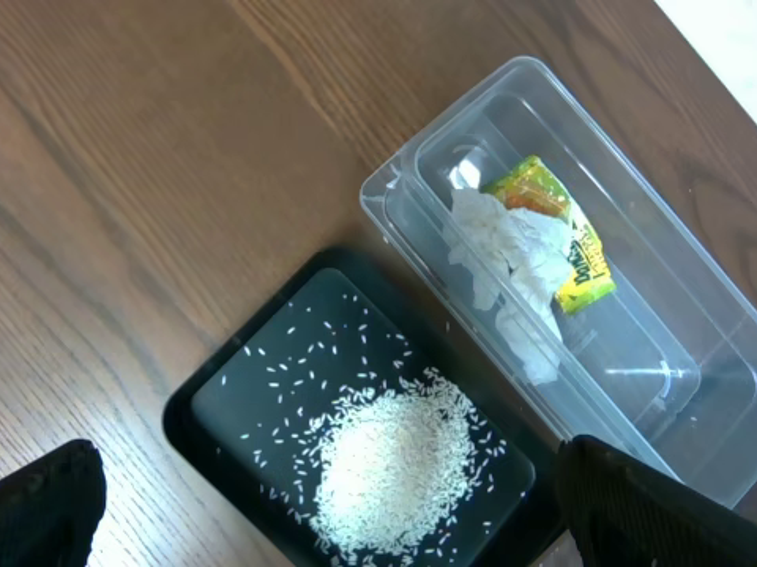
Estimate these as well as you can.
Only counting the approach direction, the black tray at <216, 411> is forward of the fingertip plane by 24 centimeters.
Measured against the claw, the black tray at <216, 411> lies left.
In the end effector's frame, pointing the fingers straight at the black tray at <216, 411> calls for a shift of 8 centimeters to the left and 19 centimeters down.
